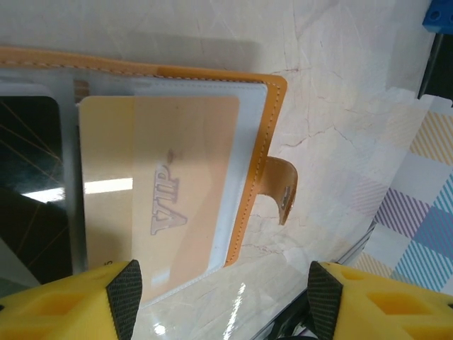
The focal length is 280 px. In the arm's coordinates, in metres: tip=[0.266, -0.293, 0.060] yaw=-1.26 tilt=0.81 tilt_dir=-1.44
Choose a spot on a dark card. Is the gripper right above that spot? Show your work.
Dark card: at (27, 177)
Where the gripper would land: (173, 234)
Gap right in the picture ≈ -0.036 m
Gap up in the picture ≈ 0.042 m
Picture right, in the arm's axes = (cos(yaw), sin(yaw)) = (cos(-1.26), sin(-1.26)) = (0.306, -0.952)
Picture up, in the arm's axes = (-sin(yaw), cos(yaw)) = (0.952, 0.306)
Move = gap right · picture right + gap up · picture up = -0.036 · (0.306, -0.952) + 0.042 · (0.952, 0.306) = (0.029, 0.047) m
Goal = tip + move = (0.266, -0.293) + (0.029, 0.047) = (0.295, -0.246) m
Length of the move = √(0.029² + 0.047²) = 0.055 m
Lined up (within 0.02 m)? 0.055 ≥ 0.02, so no
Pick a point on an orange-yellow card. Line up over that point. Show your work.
Orange-yellow card: at (159, 191)
Where the gripper would land: (173, 234)
Gap right in the picture ≈ -0.003 m
Gap up in the picture ≈ 0.022 m
Picture right, in the arm's axes = (cos(yaw), sin(yaw)) = (cos(-1.26), sin(-1.26)) = (0.306, -0.952)
Picture up, in the arm's axes = (-sin(yaw), cos(yaw)) = (0.952, 0.306)
Move = gap right · picture right + gap up · picture up = -0.003 · (0.306, -0.952) + 0.022 · (0.952, 0.306) = (0.020, 0.010) m
Goal = tip + move = (0.266, -0.293) + (0.020, 0.010) = (0.286, -0.283) m
Length of the move = √(0.020² + 0.010²) = 0.022 m
Lined up already (within 0.02 m)? 0.022 ≥ 0.02, so no
